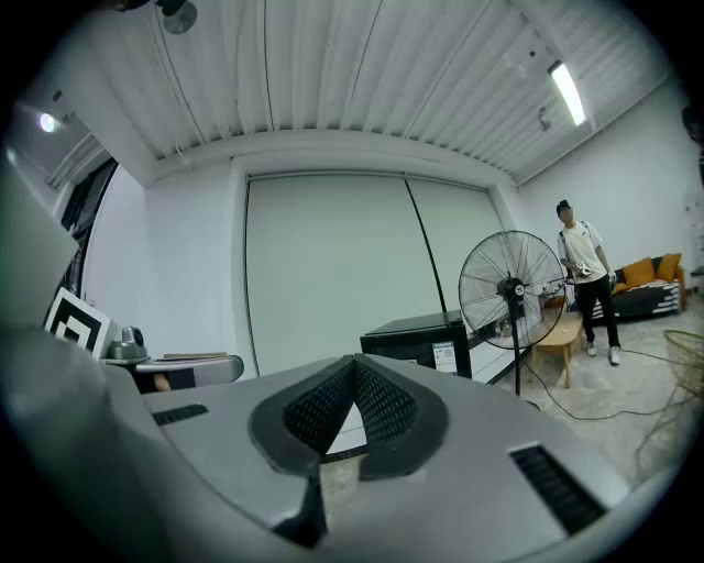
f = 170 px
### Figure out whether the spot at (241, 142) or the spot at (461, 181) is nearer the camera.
The spot at (241, 142)

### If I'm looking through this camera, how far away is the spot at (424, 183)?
6.3 feet

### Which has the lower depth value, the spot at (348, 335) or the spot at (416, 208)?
The spot at (348, 335)

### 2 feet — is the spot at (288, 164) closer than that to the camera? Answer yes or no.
No

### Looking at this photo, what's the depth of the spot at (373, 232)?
5.2 feet

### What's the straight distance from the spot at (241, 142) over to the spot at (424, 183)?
7.1 feet

